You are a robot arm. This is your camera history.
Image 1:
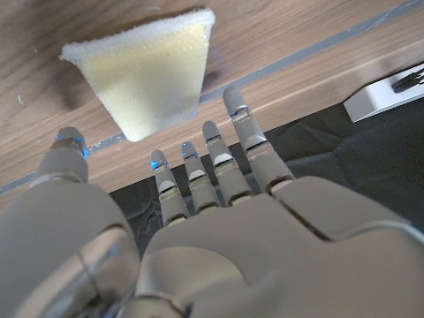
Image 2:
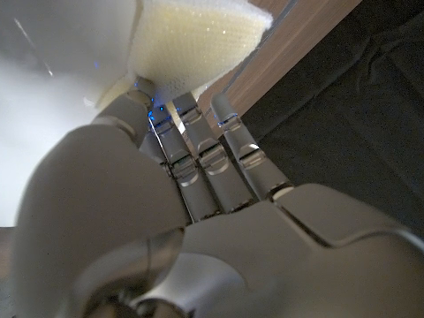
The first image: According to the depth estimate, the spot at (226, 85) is 19.7cm from the camera.
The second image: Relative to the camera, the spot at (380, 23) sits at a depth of 39.2cm.
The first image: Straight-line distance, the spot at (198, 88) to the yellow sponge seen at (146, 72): 4.5cm.
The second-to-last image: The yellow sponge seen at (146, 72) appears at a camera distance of 11.4cm.
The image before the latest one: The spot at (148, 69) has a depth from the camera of 11.2cm.
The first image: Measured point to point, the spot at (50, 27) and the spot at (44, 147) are 13.2cm apart.
